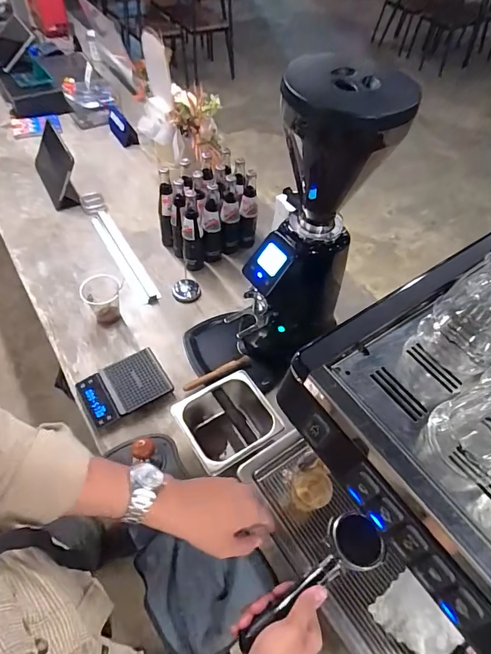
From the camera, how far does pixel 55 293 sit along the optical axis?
1071 mm

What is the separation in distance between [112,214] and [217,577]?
1072mm

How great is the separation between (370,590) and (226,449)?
1.223ft

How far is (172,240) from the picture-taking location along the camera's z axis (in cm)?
117.0

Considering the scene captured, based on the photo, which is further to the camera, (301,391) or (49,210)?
(49,210)

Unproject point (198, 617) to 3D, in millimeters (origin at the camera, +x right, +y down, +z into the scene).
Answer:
(-75, 463, 643)

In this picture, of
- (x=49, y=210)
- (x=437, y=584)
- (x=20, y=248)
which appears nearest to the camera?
(x=437, y=584)

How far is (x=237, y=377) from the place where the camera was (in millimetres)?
853

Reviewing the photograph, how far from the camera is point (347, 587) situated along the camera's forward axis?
566 mm

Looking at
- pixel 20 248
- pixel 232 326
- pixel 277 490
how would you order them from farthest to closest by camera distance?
pixel 20 248 → pixel 232 326 → pixel 277 490

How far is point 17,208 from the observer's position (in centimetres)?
130.6

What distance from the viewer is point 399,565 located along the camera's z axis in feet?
1.891

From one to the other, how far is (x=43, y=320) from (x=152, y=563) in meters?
0.646

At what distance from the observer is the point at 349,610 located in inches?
21.72

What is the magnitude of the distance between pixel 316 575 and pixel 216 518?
14.8cm

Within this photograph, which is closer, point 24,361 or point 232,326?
point 232,326

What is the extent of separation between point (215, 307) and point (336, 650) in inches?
29.66

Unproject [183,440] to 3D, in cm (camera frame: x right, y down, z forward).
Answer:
(-13.9, 25.4, 90.3)

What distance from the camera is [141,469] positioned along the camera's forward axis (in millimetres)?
477

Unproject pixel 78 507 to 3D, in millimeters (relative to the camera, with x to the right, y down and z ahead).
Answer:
(-182, 197, 441)

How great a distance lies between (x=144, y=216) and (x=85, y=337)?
0.494 metres

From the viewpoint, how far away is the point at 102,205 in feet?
4.218

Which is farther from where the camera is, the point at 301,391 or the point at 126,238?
the point at 126,238
